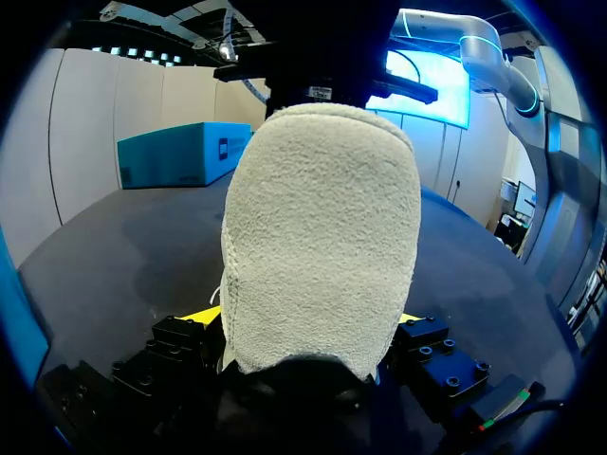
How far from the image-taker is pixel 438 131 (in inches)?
51.89

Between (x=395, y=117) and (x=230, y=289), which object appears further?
(x=395, y=117)

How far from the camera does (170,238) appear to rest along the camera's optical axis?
0.208 metres

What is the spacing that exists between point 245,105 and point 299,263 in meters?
2.641

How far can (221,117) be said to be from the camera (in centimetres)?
217.0

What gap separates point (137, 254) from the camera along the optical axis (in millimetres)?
171

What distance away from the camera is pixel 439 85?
3.219 feet

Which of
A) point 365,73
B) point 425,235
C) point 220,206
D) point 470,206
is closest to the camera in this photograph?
point 365,73

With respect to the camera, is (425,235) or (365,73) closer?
(365,73)

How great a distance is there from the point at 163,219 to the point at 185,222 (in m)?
0.044

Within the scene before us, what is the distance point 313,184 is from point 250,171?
1.7 cm

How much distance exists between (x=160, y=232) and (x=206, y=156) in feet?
0.727

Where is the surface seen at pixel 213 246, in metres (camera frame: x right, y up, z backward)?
(-0.095, -0.016, -0.203)

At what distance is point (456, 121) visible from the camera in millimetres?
1031

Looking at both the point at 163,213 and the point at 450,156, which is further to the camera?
the point at 450,156

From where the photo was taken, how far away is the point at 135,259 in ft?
0.534

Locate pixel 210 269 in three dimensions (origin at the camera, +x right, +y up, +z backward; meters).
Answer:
(-0.085, -0.035, -0.169)

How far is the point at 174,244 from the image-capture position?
198 millimetres

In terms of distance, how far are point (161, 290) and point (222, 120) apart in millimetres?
2711

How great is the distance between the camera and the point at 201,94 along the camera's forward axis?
189.7 cm

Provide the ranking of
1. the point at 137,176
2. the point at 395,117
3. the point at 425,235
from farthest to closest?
the point at 395,117, the point at 137,176, the point at 425,235

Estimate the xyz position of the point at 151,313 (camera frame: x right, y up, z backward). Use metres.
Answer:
(-0.116, -0.063, -0.113)

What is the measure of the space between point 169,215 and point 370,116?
1.011 ft
